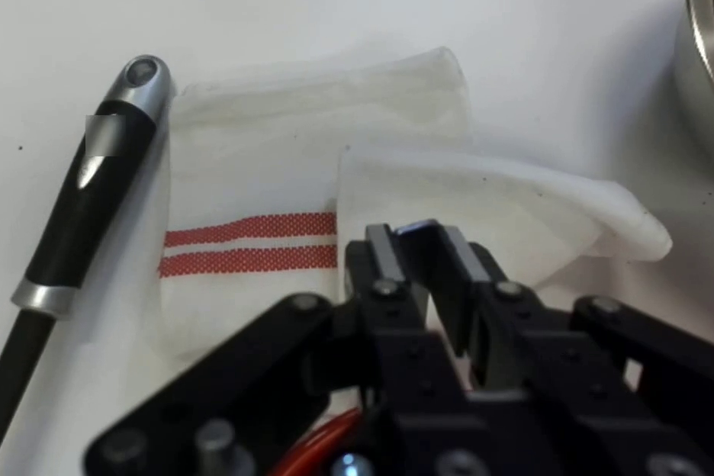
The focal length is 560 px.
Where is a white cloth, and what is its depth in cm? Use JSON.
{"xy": [543, 215], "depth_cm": 22.9}
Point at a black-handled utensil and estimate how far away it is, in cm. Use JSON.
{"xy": [116, 146], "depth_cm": 24.6}
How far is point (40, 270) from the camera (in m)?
0.228
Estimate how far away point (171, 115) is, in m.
0.256
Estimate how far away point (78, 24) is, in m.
0.290
